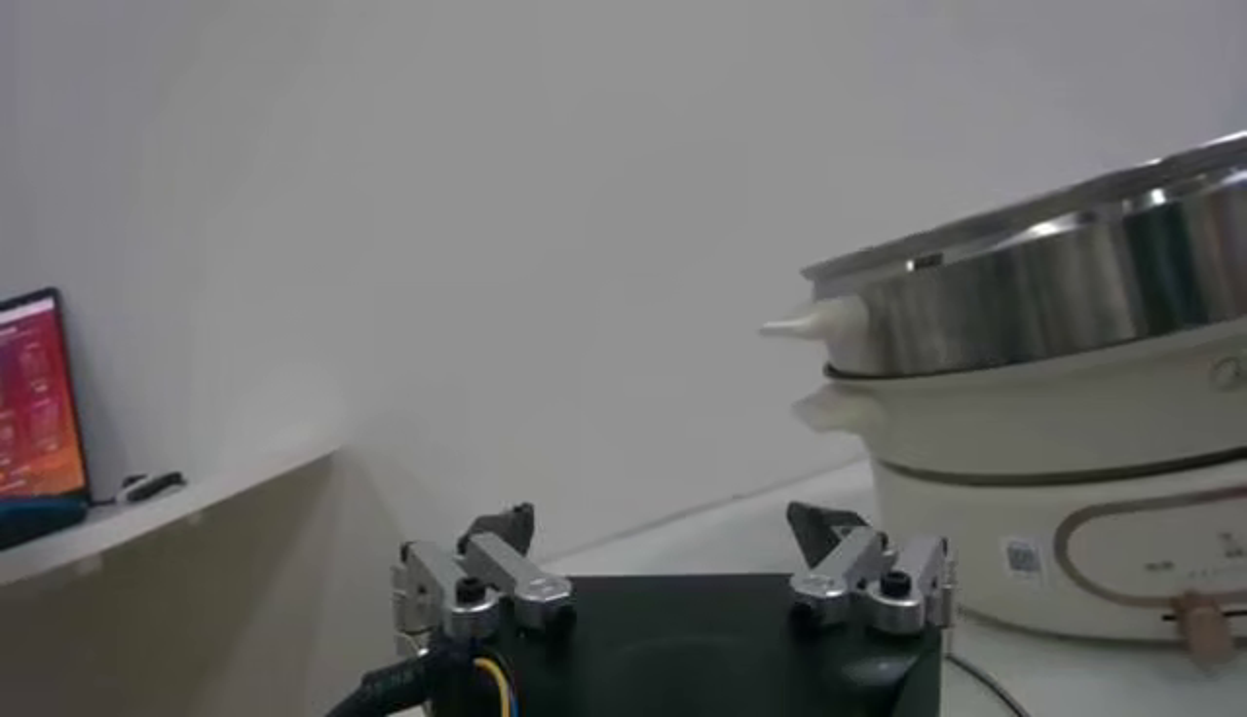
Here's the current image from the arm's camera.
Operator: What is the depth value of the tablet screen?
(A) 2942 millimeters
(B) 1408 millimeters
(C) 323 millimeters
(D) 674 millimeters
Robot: D
